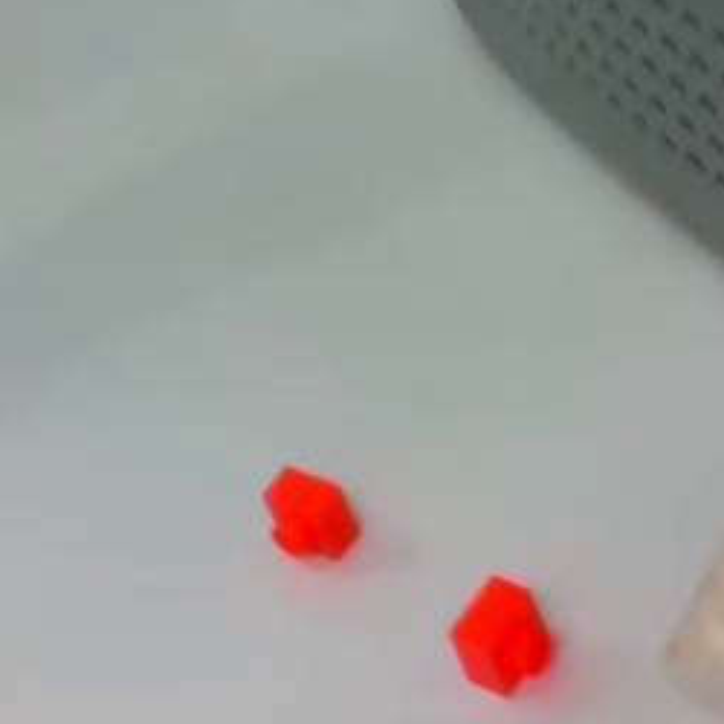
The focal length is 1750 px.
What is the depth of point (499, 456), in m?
0.38
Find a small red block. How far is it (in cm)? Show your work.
Location: (505, 644)
Edges: (470, 606), (537, 674)
Apparent span = √((537 - 470)² + (674 - 606)²) = 95 px
Real span ≈ 1.8 cm
Distance = focal length × real span / apparent span = 1750 × 1.8 / 95 = 33.2 cm
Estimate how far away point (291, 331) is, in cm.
43.5
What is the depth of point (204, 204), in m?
0.49
